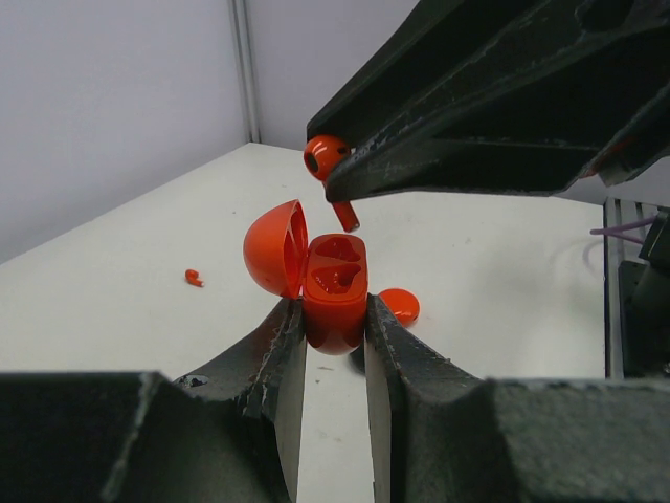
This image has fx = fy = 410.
the spot at pixel (x=539, y=172) observed depth: 12.5 cm.
Euclidean the spot at pixel (x=542, y=83)–the spot at pixel (x=271, y=475): 10.9 cm.
closest to lens, the spot at pixel (x=529, y=57) or the spot at pixel (x=377, y=265): The spot at pixel (x=529, y=57).
deeper object, the spot at pixel (x=371, y=135) vs the spot at pixel (x=271, y=475): The spot at pixel (x=371, y=135).
